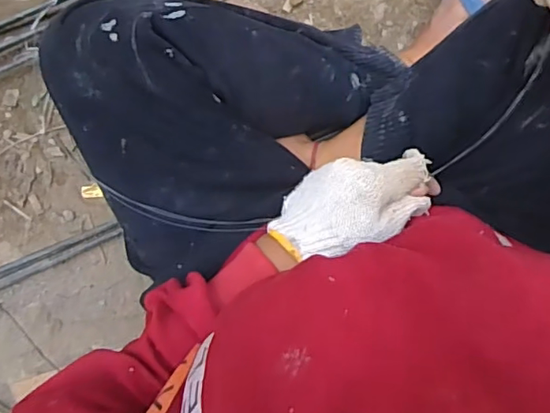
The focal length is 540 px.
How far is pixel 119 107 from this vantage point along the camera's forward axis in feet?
1.472

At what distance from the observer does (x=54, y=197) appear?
2.276ft

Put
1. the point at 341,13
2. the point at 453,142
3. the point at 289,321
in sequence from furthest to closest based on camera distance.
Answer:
the point at 341,13 > the point at 453,142 > the point at 289,321

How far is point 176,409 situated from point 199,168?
219 mm

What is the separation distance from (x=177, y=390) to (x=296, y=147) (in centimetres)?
30.9

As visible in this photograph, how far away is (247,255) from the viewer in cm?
41.7

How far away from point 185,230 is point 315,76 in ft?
0.640

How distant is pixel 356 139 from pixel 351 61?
3.10 inches

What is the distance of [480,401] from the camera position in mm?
238

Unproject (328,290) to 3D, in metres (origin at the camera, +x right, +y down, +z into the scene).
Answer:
(0.029, 0.046, 0.304)

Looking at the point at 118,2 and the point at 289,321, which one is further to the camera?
the point at 118,2

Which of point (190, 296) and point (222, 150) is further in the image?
point (222, 150)

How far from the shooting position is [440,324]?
0.276 meters

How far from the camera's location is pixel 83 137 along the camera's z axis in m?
0.473

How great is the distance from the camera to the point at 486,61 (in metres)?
0.462

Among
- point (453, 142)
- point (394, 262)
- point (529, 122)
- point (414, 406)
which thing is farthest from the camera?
point (453, 142)

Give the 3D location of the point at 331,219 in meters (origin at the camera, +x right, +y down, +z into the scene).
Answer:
(0.040, 0.009, 0.397)

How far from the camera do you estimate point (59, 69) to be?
1.465 ft

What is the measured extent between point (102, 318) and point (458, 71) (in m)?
0.512

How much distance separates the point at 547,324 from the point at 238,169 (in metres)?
0.289

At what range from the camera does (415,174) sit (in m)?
0.418

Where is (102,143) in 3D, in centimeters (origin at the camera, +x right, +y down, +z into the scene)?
(-15.3, -5.6, 46.4)

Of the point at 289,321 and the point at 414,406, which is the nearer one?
the point at 414,406
